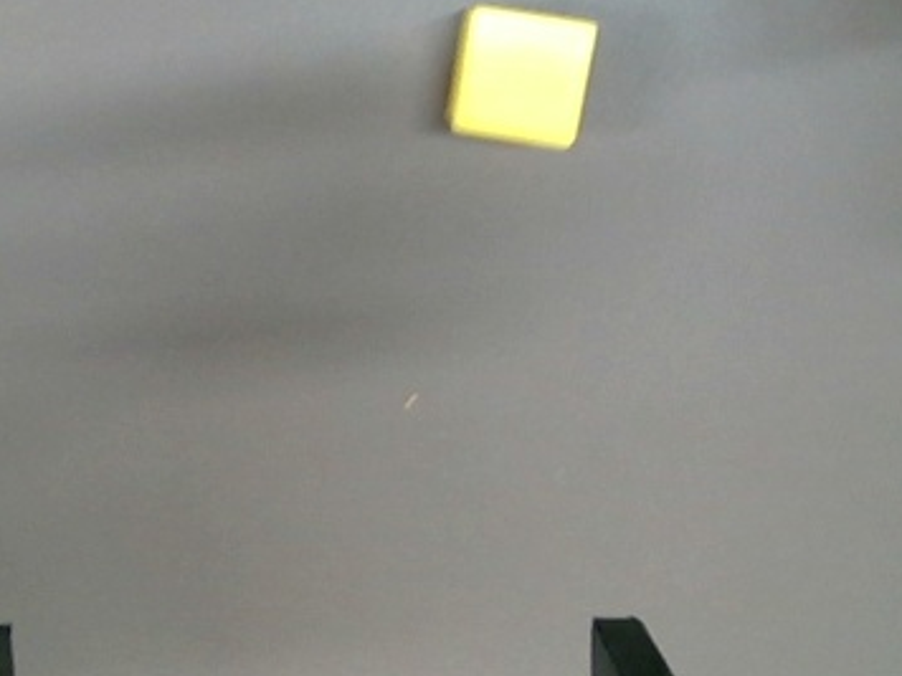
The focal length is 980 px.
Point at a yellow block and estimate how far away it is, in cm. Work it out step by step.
Pixel: (523, 64)
Endpoints: (457, 66), (587, 87)
Size in pixels = √((587 − 457)² + (87 − 66)²) = 132 px
True size ≈ 5.2 cm
Depth = focal length × true size ÷ size in pixels = 980 × 5.2 ÷ 132 = 38.6 cm
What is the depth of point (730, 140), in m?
0.432
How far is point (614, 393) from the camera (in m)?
0.465
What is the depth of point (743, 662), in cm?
50.3
